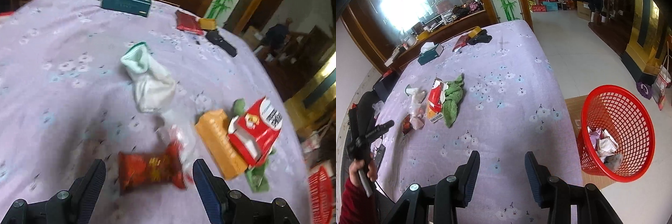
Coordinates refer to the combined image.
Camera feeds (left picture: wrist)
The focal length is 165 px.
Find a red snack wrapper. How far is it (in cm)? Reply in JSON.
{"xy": [150, 172], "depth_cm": 15.6}
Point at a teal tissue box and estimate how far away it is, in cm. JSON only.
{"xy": [126, 4], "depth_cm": 38.3}
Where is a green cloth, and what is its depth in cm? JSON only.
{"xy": [257, 177], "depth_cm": 21.1}
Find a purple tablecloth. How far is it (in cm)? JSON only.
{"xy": [44, 80], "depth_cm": 21.2}
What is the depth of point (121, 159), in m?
0.181
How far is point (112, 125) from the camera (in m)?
0.210
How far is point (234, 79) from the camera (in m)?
0.374
